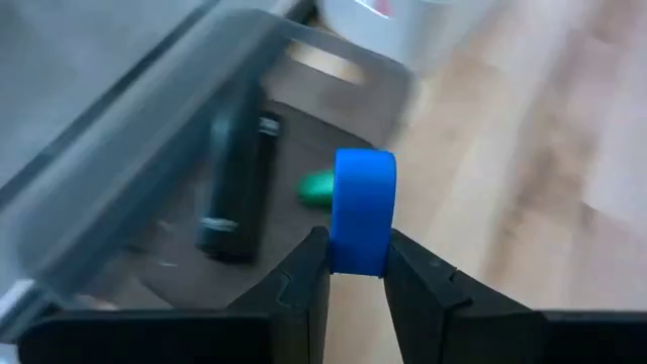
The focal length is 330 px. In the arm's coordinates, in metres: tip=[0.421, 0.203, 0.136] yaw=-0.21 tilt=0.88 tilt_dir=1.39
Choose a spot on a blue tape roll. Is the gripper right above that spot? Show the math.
Blue tape roll: pixel (361, 211)
Going straight down, the gripper lands at: (357, 243)
Error right in the image: about 0.001 m
Error up in the image: about 0.001 m
Image right, in the arm's axes = (cos(yaw), sin(yaw)) = (cos(-0.21), sin(-0.21)) = (0.978, -0.208)
Image up, in the arm's axes = (-sin(yaw), cos(yaw)) = (0.208, 0.978)
Move = error right * image right + error up * image up = 0.001 * (0.978, -0.208) + 0.001 * (0.208, 0.978) = (0.001, 0.001) m
Goal = tip + move = (0.421, 0.203) + (0.001, 0.001) = (0.422, 0.204) m
Distance to move = sqrt(0.001^2 + 0.001^2) = 0.001 m
Lined up (within 0.02 m)? 0.001 < 0.02, so yes
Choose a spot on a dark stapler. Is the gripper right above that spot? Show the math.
Dark stapler: pixel (237, 192)
Going straight down, the gripper lands at: (357, 243)
Error right in the image: about -0.073 m
Error up in the image: about 0.070 m
Image right, in the arm's axes = (cos(yaw), sin(yaw)) = (cos(-0.21), sin(-0.21)) = (0.978, -0.208)
Image up, in the arm's axes = (-sin(yaw), cos(yaw)) = (0.208, 0.978)
Move = error right * image right + error up * image up = -0.073 * (0.978, -0.208) + 0.070 * (0.208, 0.978) = (-0.057, 0.084) m
Goal = tip + move = (0.421, 0.203) + (-0.057, 0.084) = (0.364, 0.287) m
Distance to move = sqrt((-0.057)^2 + 0.084^2) = 0.102 m
Lined up (within 0.02 m)? 0.102 >= 0.02, so no
